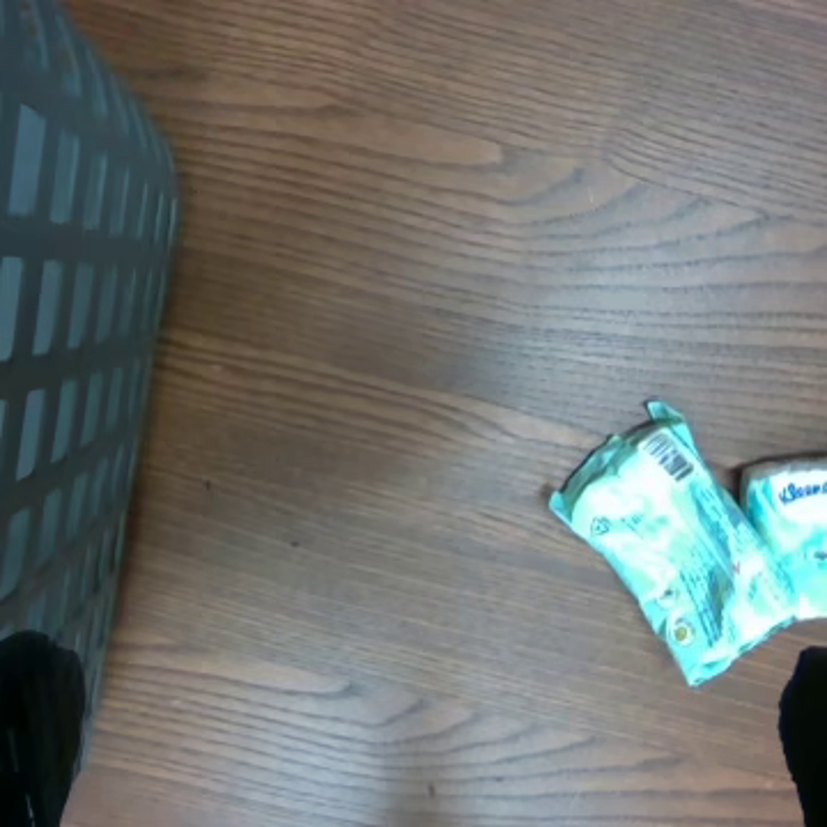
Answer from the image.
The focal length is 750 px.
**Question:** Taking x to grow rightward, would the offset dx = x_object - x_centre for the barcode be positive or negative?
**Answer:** positive

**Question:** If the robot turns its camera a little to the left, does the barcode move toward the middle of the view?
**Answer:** no

